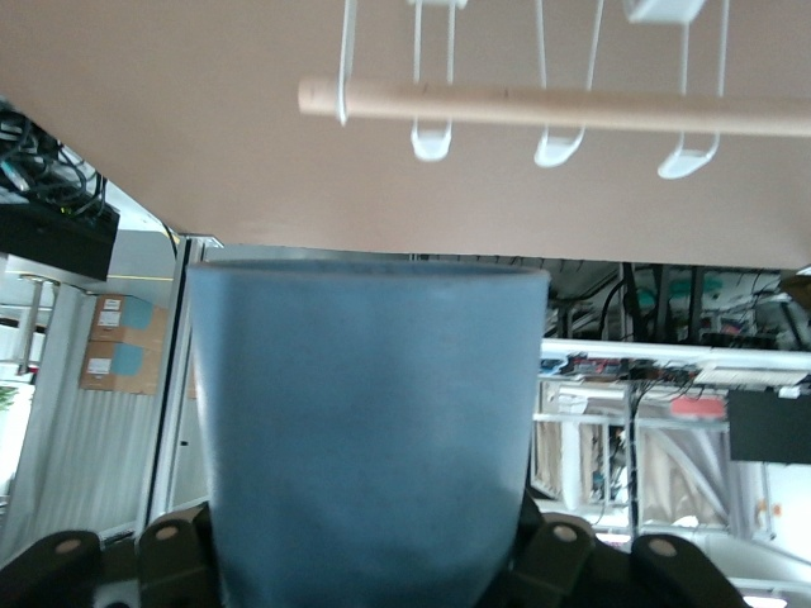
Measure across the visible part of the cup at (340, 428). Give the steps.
Real size ≈ 6.8 cm
Opposite edges: (202, 428), (531, 428)
Size in pixels = 531 − 202 = 329 px
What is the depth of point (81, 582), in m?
0.10
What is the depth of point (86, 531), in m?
0.10
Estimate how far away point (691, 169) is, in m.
0.27
